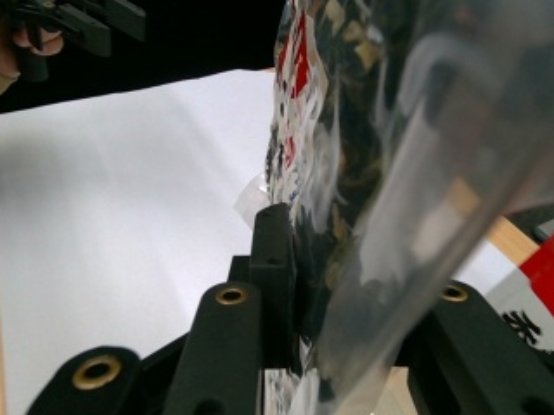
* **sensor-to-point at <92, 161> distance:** 49.1 cm.
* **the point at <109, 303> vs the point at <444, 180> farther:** The point at <109, 303>.
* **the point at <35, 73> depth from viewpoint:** 37.7 cm.
